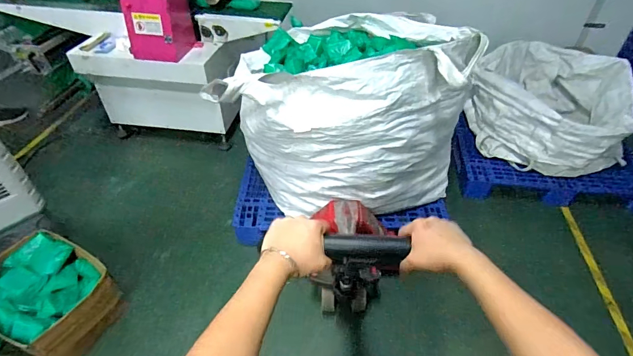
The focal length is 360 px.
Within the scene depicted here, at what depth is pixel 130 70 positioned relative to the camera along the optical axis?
1.990 m

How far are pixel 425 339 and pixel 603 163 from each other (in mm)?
1581

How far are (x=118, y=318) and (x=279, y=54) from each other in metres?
1.443

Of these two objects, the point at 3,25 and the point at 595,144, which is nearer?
the point at 595,144

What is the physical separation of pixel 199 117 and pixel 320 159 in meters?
1.033

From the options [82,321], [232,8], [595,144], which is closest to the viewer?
[82,321]

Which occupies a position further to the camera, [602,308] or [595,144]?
[595,144]

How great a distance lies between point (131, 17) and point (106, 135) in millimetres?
979

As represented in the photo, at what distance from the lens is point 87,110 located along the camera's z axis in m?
2.424

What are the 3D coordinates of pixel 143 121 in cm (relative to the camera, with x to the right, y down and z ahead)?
(-106.8, -35.5, 225.7)

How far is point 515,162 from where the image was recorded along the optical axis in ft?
6.637

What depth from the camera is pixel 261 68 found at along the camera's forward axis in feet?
5.685

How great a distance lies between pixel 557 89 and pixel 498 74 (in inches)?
20.37

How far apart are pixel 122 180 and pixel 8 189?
87.1cm

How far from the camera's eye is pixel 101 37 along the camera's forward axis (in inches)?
79.88

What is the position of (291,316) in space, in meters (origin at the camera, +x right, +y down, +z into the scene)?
(-0.109, 0.620, 1.619)

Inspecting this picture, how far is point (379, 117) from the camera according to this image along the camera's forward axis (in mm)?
1406

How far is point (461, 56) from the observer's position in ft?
4.720

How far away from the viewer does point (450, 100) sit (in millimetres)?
1540

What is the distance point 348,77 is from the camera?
133.2 cm

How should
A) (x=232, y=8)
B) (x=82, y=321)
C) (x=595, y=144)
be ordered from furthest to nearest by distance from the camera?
(x=232, y=8) → (x=595, y=144) → (x=82, y=321)

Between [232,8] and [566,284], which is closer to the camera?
[566,284]

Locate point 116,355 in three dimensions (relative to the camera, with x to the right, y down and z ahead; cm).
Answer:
(-88.8, 79.1, 164.5)
